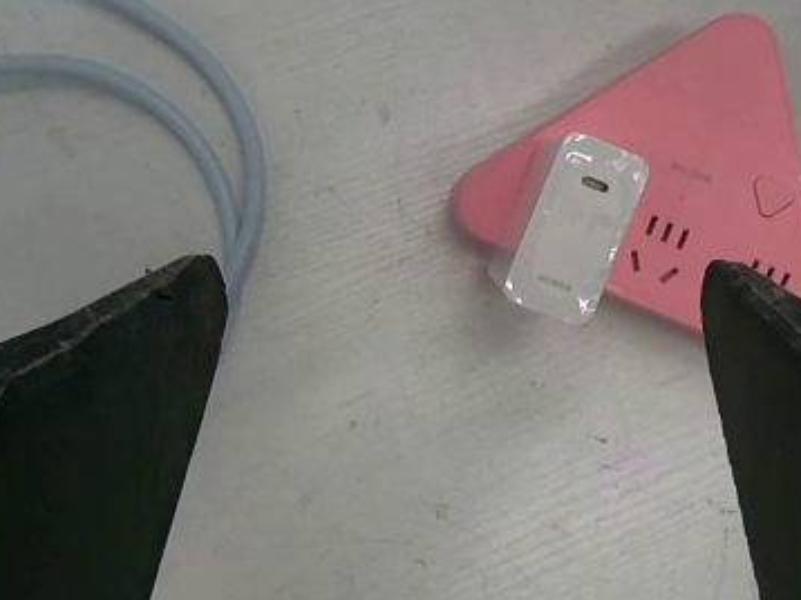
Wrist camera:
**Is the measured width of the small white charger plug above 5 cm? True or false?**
false

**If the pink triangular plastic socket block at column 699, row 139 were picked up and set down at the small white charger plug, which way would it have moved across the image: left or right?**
left

